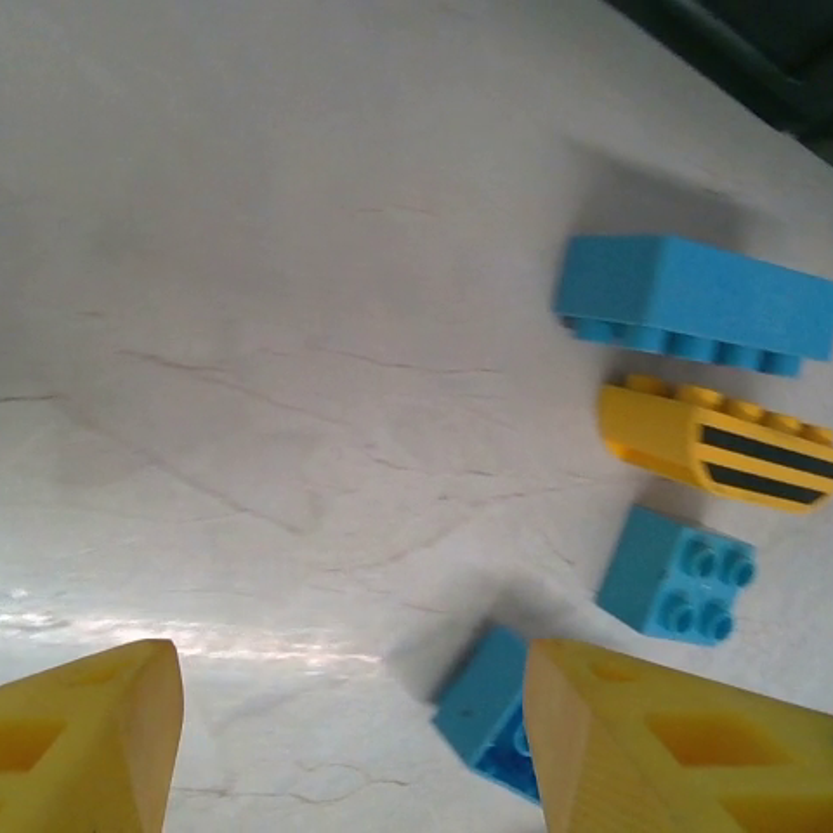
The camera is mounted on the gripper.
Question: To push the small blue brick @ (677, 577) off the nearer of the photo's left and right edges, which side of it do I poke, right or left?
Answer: left

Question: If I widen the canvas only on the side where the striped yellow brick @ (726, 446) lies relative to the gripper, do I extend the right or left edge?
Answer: right

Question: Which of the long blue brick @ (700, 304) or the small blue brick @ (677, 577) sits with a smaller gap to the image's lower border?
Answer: the small blue brick

